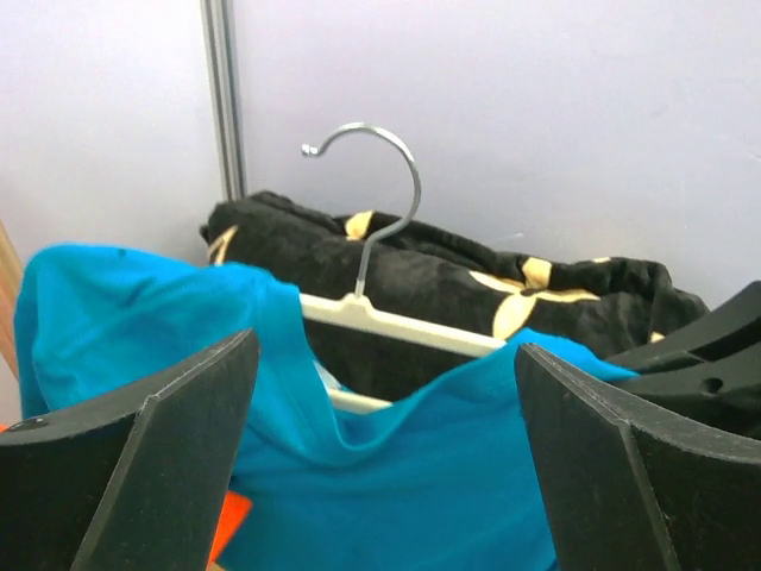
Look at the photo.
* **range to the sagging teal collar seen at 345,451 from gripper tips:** 11 centimetres.
